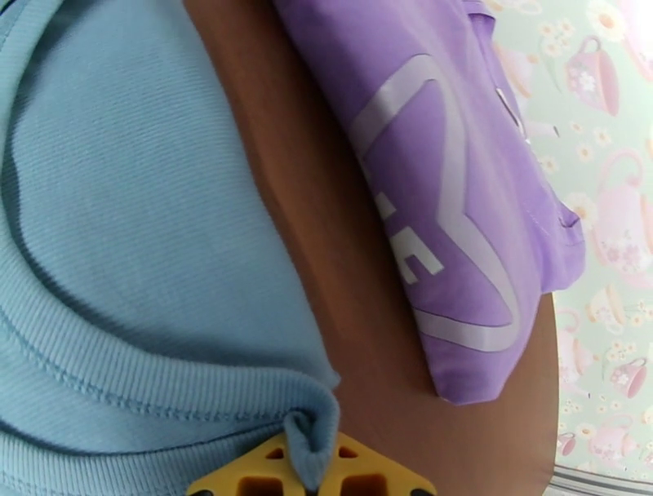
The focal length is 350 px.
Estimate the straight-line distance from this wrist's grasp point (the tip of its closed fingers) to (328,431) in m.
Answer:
0.012

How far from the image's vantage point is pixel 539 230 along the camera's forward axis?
6.78 inches

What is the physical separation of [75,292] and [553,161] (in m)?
0.338

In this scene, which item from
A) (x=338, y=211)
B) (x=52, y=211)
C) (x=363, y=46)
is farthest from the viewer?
(x=338, y=211)

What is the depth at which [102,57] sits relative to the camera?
68mm

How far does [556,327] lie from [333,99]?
351 mm

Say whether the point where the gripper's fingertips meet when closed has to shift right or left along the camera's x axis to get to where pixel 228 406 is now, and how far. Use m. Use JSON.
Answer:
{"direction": "left", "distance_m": 0.025}

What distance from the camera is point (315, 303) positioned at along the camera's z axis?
13.3cm

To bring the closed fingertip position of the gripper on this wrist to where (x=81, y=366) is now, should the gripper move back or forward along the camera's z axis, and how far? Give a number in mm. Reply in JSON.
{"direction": "back", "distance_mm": 25}

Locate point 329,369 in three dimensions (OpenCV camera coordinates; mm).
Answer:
(4, 35, 118)

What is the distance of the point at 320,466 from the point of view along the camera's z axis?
0.067 metres

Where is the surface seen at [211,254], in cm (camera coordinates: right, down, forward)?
(-2.9, -0.4, 9.0)

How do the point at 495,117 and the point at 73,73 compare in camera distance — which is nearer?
the point at 73,73

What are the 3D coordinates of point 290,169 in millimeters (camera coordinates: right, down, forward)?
(-10, -38, 127)

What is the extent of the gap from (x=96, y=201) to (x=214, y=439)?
0.227ft

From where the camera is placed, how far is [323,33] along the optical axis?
0.102m

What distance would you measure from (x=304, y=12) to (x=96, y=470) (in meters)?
0.163

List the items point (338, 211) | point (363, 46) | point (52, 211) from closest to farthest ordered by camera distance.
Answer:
point (52, 211) → point (363, 46) → point (338, 211)

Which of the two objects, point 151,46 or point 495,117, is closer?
point 151,46

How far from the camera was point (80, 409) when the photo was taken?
64mm

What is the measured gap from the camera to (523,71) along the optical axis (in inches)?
8.44

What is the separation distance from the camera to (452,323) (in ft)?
0.450

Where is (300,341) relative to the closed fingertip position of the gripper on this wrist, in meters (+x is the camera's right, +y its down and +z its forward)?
(-0.008, -0.026, 0.018)

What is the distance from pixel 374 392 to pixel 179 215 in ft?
0.374

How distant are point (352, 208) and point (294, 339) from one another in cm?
6.3

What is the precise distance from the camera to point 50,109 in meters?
0.062

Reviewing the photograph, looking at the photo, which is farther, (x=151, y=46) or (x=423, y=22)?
(x=423, y=22)
